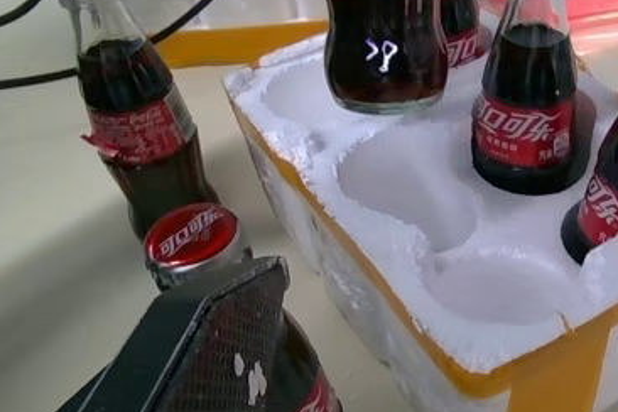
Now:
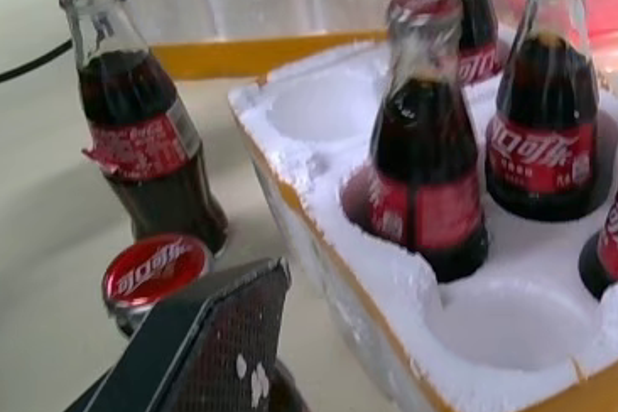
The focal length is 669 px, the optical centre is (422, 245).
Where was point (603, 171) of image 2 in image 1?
[582, 145]
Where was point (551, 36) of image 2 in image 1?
[533, 20]
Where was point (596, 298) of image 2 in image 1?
[578, 262]
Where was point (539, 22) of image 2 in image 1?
[522, 8]
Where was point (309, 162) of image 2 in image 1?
[307, 140]
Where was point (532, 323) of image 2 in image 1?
[521, 285]
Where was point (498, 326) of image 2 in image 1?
[490, 289]
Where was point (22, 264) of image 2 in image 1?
[19, 249]
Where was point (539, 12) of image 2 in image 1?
out of view
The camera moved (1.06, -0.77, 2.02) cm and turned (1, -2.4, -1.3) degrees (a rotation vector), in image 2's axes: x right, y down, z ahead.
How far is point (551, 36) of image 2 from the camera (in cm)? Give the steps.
In image 1: (533, 20)
Lens distortion: small
Without the rotation = (533, 20) rotated by (-1, 2.4, 1.3) degrees = (566, 34)
Shift in x = 566 - 551 = 15 px
Pixels from centre = 566 - 422 = 144 px
Depth = (focal length · move right - pixels from centre · move ahead) / shift = (669 · 1.06 - 144 · 2.02) / 15 = (709.14 - 290.88) / 15 = 418.26 / 15 = 27.9 cm
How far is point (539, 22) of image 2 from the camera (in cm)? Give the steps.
In image 1: (522, 8)
Lens distortion: small
Without the rotation = (522, 8) rotated by (-1, 2.4, 1.3) degrees = (555, 22)
Shift in x = 555 - 539 = 16 px
Pixels from centre = 555 - 422 = 133 px
Depth = (focal length · move right - pixels from centre · move ahead) / shift = (669 · 1.06 - 133 · 2.02) / 16 = (709.14 - 268.66) / 16 = 440.48 / 16 = 27.5 cm
